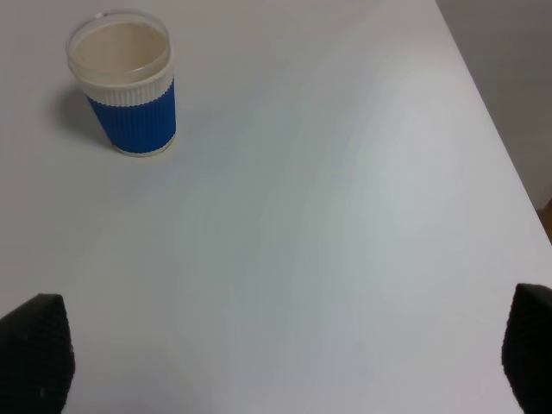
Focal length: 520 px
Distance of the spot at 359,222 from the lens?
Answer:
43.5 centimeters
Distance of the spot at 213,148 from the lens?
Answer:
47.6 centimeters
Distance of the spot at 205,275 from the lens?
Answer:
40.0 centimeters
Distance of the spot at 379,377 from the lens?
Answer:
35.9 centimeters
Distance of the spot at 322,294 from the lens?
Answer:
39.5 centimeters
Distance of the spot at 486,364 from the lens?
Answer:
36.8 centimeters
